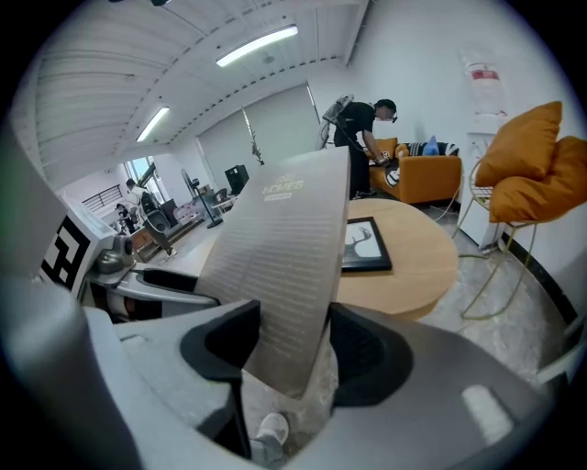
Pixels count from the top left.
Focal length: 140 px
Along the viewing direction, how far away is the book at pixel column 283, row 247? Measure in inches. The book at pixel column 283, row 247 sits about 4.4 in away.
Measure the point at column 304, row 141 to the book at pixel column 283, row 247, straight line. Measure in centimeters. Straight line: 405.7 cm.
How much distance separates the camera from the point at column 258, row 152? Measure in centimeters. I'd say 268.9 cm.
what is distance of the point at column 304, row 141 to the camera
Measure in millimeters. The camera is 3270 mm from the point at column 304, row 141.
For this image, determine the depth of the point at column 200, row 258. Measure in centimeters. It's roughly 57.2 cm from the lens.
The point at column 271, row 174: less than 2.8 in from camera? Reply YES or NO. NO.
